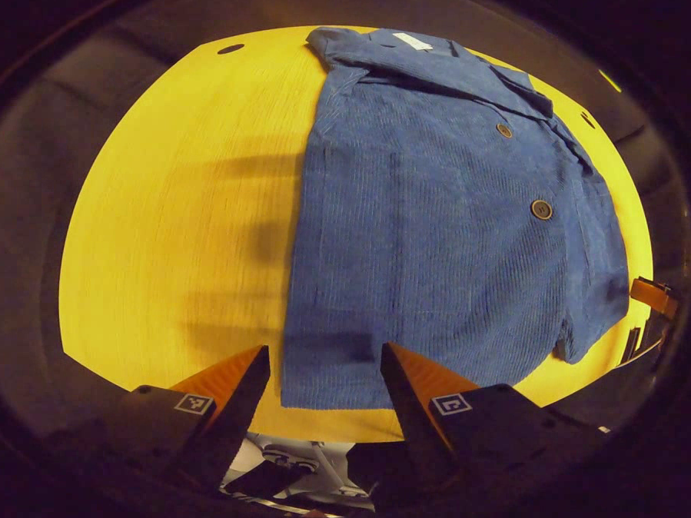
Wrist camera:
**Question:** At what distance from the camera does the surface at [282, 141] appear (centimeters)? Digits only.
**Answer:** 20.6

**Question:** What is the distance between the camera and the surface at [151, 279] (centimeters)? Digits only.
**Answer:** 18.0

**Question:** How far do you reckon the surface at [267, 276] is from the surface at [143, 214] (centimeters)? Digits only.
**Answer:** 17.0

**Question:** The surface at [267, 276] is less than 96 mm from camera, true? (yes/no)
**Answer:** No.

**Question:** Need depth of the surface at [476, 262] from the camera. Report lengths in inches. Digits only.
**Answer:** 6.6

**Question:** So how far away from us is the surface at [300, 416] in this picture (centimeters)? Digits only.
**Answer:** 16.0

